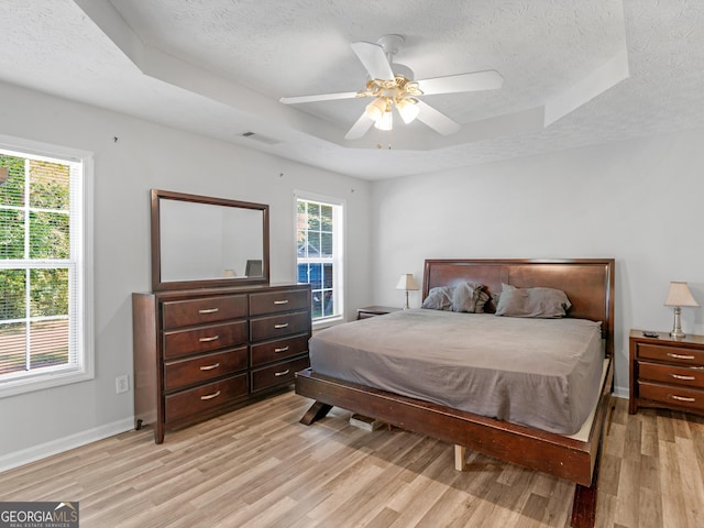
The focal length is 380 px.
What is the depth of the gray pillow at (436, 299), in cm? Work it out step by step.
Edge pixels: (422, 304), (451, 304)
Real size ≈ 34.5 cm
Size in pixels = 451 − 422 = 29 px
Distance from the camera = focal length × real size / size in pixels = 380 × 34.5 / 29 = 452.1 cm
